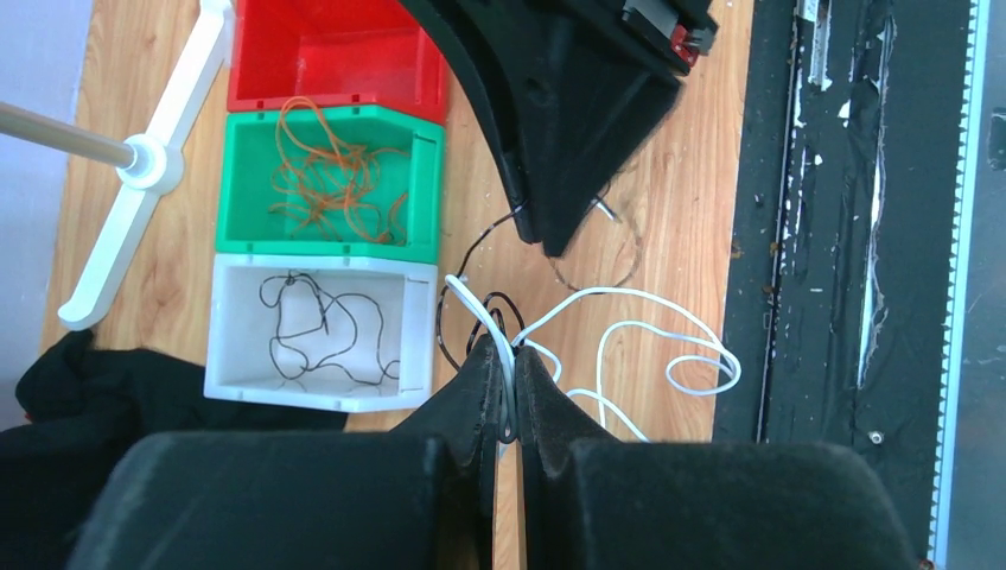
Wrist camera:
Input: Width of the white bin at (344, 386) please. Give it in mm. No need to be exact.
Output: roughly 118 millimetres
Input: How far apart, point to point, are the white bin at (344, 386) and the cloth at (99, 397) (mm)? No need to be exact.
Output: roughly 275 millimetres
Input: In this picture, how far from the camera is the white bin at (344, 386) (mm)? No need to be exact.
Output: roughly 438 millimetres
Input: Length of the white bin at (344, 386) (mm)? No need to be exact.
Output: roughly 186 millimetres
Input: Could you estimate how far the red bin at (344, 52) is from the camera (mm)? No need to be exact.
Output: roughly 502 millimetres
